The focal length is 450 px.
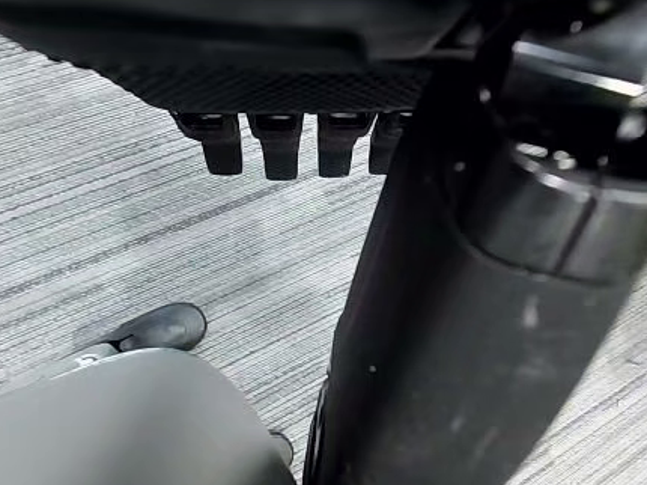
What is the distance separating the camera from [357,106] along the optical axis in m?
0.082

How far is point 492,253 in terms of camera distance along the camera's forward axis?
0.050 metres

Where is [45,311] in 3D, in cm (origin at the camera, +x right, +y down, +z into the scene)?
(-33.3, 8.2, 54.0)

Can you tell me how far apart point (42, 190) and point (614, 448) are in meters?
0.978

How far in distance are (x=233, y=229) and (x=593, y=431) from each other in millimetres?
697

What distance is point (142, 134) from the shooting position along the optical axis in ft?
1.926

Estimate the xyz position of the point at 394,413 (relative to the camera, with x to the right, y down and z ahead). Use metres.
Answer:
(0.010, 0.023, 0.061)

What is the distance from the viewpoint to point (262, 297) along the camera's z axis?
621 mm

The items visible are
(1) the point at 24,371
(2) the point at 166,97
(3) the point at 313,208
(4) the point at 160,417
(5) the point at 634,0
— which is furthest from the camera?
(3) the point at 313,208

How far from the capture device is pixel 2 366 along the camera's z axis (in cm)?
52.2

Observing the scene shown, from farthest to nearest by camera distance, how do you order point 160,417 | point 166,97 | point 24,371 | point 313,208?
point 313,208
point 24,371
point 160,417
point 166,97

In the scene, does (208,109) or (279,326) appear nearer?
(208,109)

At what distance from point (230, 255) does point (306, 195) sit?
138mm

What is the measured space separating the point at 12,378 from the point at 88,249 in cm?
17.1

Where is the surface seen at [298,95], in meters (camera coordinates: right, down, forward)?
(-0.004, -0.025, 0.079)

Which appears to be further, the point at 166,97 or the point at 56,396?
the point at 56,396

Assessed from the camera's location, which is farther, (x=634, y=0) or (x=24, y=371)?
(x=24, y=371)

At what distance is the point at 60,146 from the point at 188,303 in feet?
0.813

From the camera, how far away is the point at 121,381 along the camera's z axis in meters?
0.115

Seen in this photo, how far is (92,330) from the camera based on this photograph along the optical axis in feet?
1.816

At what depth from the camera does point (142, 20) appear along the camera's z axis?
0.050 metres

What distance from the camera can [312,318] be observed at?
2.104ft

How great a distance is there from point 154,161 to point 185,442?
0.544 m
